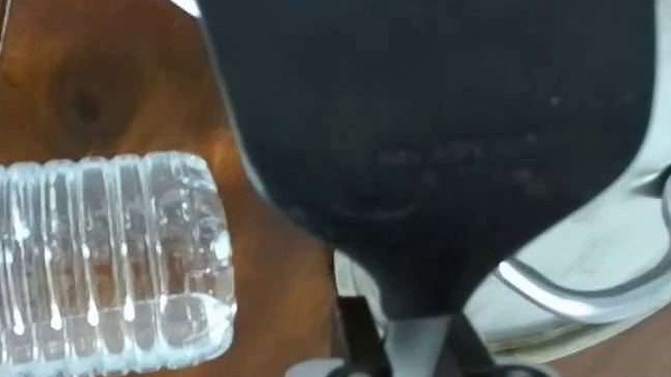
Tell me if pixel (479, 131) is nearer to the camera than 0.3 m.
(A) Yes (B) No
(A)
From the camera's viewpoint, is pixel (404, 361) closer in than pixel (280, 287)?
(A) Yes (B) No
(A)
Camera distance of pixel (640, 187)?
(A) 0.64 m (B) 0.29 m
(B)
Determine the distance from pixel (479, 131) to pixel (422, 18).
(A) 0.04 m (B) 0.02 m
(B)
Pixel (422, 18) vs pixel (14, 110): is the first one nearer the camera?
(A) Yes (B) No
(A)
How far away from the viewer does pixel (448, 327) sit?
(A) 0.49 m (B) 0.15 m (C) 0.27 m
(B)
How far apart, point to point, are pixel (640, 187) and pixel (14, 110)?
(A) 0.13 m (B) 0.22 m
(B)
